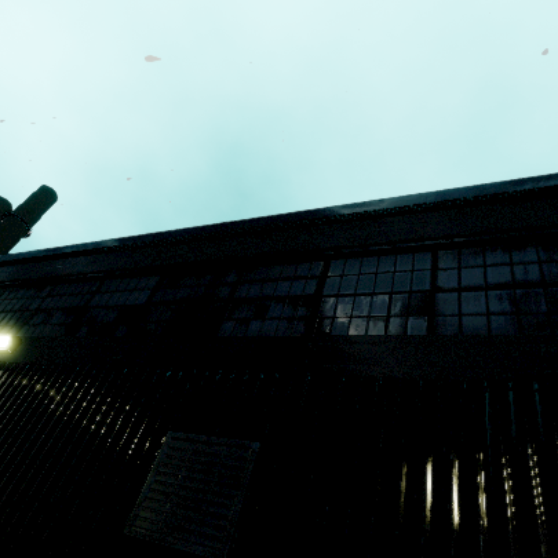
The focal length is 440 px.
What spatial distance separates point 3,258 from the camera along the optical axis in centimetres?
873

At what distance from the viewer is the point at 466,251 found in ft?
17.3

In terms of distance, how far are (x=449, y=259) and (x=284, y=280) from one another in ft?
6.30

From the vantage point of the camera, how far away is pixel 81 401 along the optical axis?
16.3ft

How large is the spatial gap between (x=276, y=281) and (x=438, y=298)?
1.97 metres

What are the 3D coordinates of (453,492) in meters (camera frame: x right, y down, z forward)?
(1.23, 1.52, 3.20)

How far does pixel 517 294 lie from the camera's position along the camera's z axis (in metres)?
4.61

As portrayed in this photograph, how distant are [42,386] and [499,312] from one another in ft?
17.6

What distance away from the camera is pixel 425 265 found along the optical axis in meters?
5.30

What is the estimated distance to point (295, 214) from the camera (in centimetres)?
641

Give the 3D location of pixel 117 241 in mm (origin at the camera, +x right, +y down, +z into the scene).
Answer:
(-2853, -665, 7577)

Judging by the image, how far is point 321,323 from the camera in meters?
5.05

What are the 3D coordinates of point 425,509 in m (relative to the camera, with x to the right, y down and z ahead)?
(1.02, 1.63, 3.16)

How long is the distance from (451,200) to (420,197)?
0.34 metres

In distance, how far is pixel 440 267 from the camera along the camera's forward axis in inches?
204

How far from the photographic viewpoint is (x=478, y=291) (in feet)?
15.7
